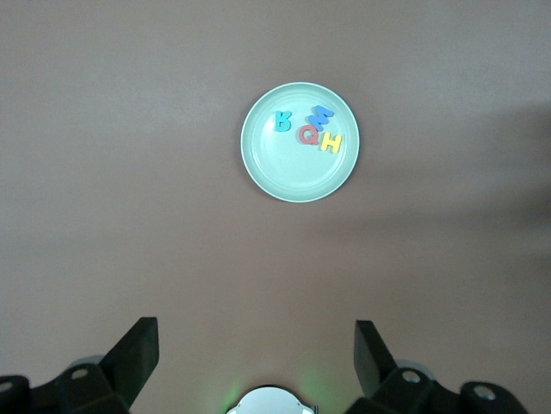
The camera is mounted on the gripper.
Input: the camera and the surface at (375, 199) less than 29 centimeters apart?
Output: No.
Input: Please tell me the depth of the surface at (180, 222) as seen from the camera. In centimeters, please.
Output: 62.7
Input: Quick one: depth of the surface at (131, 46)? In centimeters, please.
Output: 55.6
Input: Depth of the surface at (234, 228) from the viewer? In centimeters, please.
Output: 62.8
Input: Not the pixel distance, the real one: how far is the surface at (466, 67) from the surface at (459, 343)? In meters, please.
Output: 0.528
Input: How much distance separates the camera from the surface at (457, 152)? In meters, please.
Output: 0.588
